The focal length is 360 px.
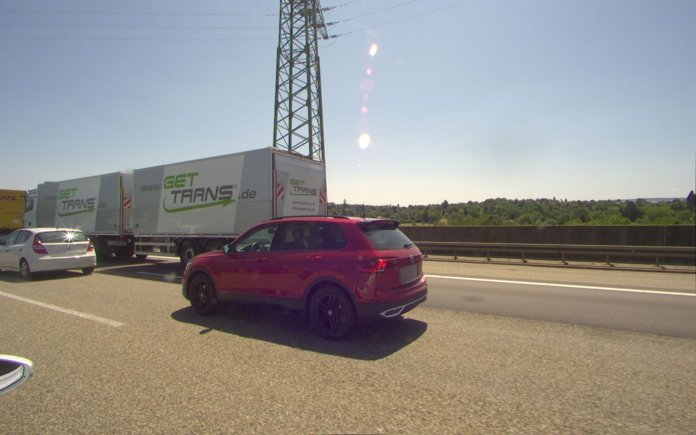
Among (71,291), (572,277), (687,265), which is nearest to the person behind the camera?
(71,291)

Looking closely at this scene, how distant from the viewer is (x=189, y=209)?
12.2 metres

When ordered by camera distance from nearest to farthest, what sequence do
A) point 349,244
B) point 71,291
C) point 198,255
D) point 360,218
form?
point 349,244, point 360,218, point 198,255, point 71,291

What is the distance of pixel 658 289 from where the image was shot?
8.36m

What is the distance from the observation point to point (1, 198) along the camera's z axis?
25116 millimetres

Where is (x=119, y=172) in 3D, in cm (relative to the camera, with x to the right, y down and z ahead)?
(-939, -202, 1457)

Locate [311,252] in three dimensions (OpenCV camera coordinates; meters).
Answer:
(-0.52, 0.37, 4.95)

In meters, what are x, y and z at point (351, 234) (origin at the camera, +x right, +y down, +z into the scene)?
(0.04, 0.13, 4.80)

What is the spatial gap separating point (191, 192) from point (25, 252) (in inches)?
192

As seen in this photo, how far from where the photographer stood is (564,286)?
9.15 metres

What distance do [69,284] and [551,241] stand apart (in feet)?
53.0

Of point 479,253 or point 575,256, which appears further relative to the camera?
point 479,253

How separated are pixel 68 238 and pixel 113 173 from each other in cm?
458

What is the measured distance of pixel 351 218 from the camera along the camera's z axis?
525cm

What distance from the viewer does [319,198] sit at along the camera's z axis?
11814 mm

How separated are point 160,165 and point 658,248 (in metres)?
17.0

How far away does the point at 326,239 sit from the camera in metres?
4.91

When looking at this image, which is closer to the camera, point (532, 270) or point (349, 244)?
point (349, 244)

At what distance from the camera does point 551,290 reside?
8.39m

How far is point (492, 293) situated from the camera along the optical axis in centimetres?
797

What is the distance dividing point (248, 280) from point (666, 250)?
13096mm

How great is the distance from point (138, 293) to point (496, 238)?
13206 mm
